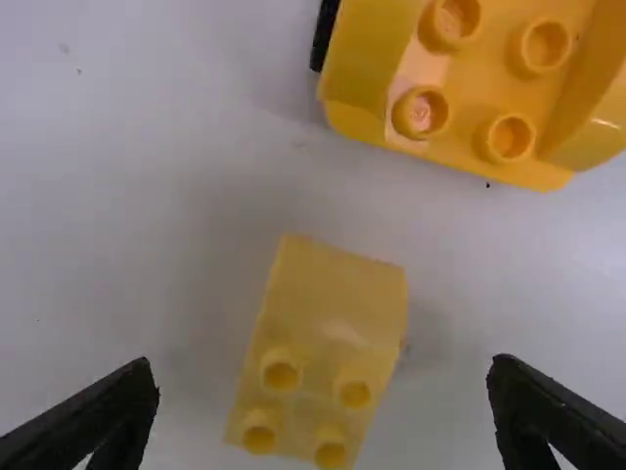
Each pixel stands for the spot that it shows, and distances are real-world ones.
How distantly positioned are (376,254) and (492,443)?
0.07m

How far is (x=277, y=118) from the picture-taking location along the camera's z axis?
0.292 ft

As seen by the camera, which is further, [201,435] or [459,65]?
[201,435]

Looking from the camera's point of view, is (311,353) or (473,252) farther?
(473,252)

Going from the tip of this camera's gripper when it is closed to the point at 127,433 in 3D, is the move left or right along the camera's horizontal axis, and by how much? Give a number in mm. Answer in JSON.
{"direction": "left", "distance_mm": 43}

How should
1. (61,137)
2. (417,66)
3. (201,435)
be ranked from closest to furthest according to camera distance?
(417,66) → (61,137) → (201,435)

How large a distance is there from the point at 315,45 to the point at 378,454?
11.5 cm

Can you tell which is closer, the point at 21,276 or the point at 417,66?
the point at 417,66

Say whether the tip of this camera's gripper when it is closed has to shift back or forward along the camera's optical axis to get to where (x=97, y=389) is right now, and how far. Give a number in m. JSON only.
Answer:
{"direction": "back", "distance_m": 0.021}

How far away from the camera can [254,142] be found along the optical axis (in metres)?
0.09

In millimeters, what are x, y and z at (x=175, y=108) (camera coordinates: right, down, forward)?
(-34, -30, 87)

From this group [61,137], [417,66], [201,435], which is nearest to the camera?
[417,66]

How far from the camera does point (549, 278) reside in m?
0.10

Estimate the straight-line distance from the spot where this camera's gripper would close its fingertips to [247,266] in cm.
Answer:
3.4

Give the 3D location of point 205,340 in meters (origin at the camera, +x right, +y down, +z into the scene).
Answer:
(-0.031, 0.028, 0.103)

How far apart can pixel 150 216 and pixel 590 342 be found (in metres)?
0.13

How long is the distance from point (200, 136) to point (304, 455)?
7.7 cm

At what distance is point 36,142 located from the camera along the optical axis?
8.8 cm

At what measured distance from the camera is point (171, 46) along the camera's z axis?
8.4 cm

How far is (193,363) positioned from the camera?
10.5 centimetres

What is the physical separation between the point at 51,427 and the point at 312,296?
50mm

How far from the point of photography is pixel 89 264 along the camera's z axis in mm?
96

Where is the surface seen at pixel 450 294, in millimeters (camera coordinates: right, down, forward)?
(35, 15, 103)

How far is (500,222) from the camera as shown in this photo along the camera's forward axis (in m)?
0.10

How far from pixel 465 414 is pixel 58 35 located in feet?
0.47

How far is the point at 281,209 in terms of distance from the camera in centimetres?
9.5

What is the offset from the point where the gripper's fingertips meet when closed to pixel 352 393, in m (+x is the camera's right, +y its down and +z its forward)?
(0.006, -0.001, -0.012)
